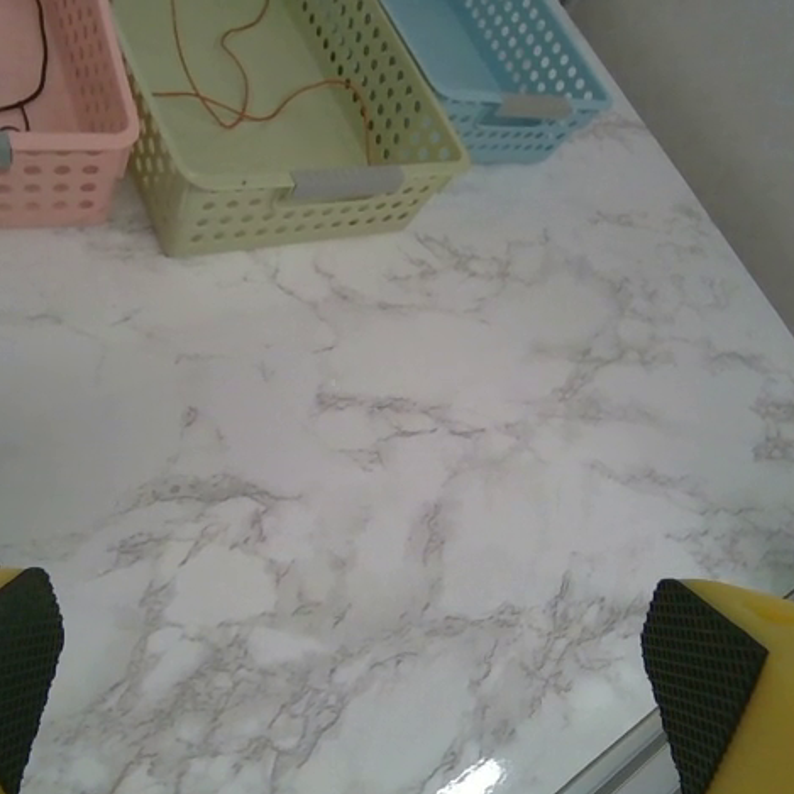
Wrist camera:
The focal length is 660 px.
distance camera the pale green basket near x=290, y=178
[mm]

374

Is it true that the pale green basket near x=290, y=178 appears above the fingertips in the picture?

yes

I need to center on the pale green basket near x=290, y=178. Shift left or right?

left

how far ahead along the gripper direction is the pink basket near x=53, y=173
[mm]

287

